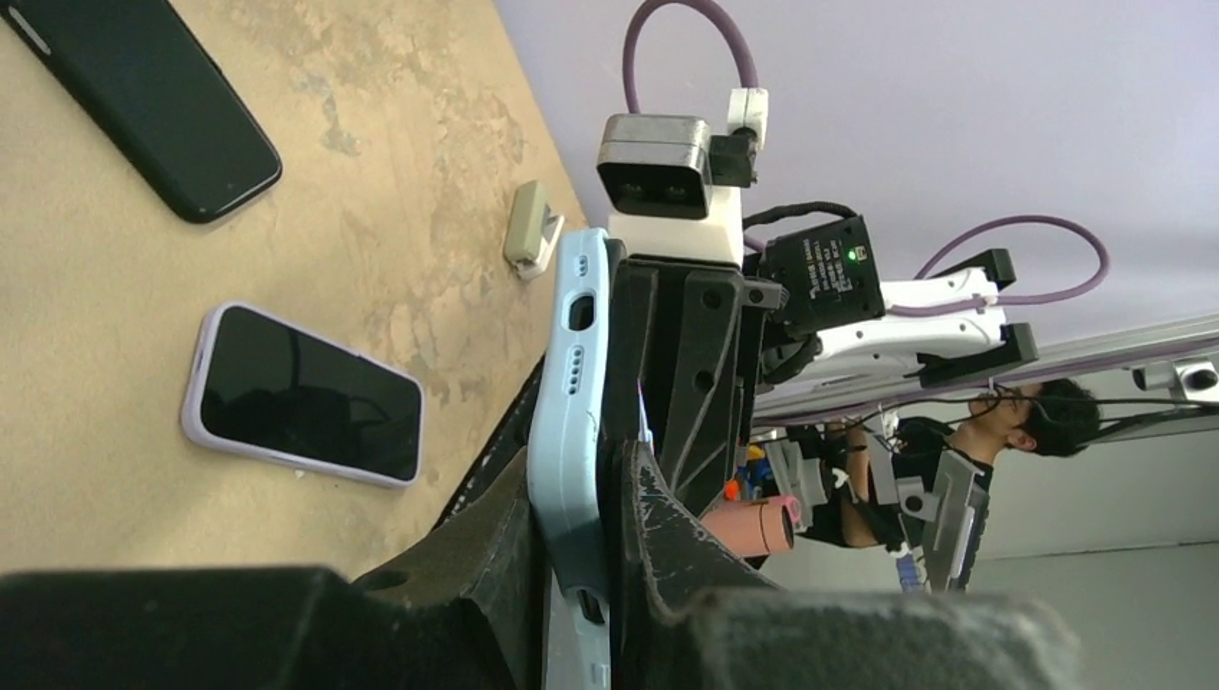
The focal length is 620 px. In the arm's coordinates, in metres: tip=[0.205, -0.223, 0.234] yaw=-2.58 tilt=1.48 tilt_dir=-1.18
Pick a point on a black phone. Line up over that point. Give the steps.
Black phone: at (120, 51)
Going straight down, the gripper lands at: (83, 556)
Error right in the image ≈ -0.078 m, ignoring height (the point only appears right of the landing spot because of the viewpoint)
Error up in the image ≈ 0.212 m
Image right, in the arm's axes = (cos(yaw), sin(yaw)) = (cos(-2.58), sin(-2.58)) = (-0.846, -0.533)
Image up, in the arm's axes = (-sin(yaw), cos(yaw)) = (0.533, -0.846)
Move = error right · image right + error up · image up = -0.078 · (-0.846, -0.533) + 0.212 · (0.533, -0.846) = (0.179, -0.138) m
Target = tip + move = (0.205, -0.223) + (0.179, -0.138) = (0.384, -0.361) m
Distance to move = √(0.179² + (-0.138)²) = 0.226 m
Lined up to begin with (within 0.02 m)? 0.226 ≥ 0.02, so no
